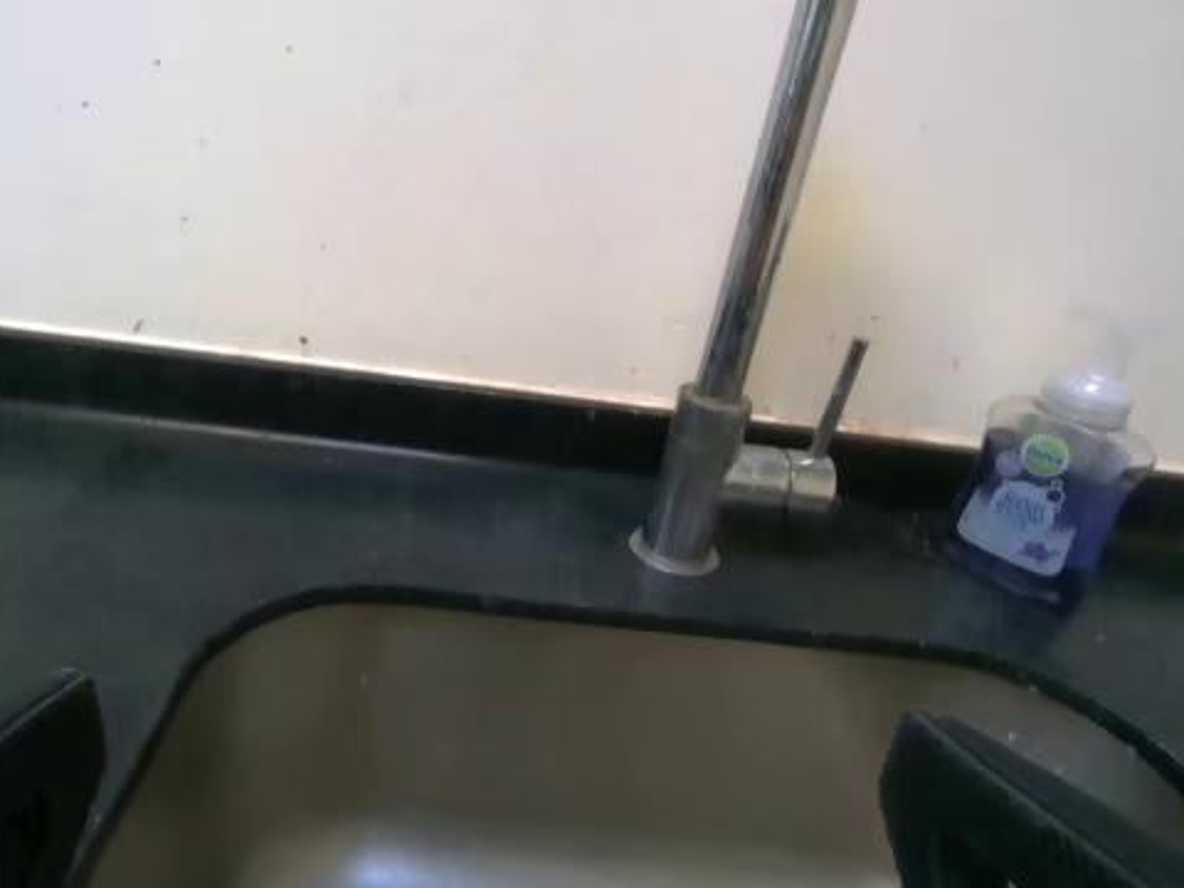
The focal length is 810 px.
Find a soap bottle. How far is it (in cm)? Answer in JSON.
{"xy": [1064, 467], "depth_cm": 42.9}
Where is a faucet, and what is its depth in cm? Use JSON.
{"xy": [719, 469], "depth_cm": 39.8}
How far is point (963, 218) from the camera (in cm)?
46.3
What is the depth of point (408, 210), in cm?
46.2
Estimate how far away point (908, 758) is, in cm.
9.3
